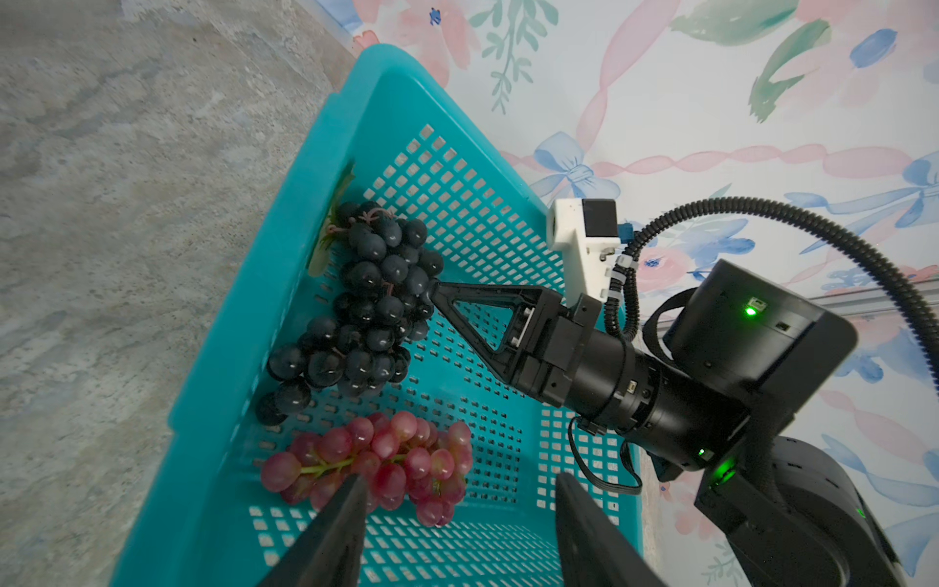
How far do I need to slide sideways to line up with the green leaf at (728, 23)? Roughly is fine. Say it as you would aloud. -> Right nine inches.
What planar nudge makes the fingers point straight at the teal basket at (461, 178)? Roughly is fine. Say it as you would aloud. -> Left zero inches, then up two inches.
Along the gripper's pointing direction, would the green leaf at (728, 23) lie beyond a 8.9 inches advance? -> Yes.
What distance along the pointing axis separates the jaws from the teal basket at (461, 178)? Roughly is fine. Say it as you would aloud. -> Seven inches.
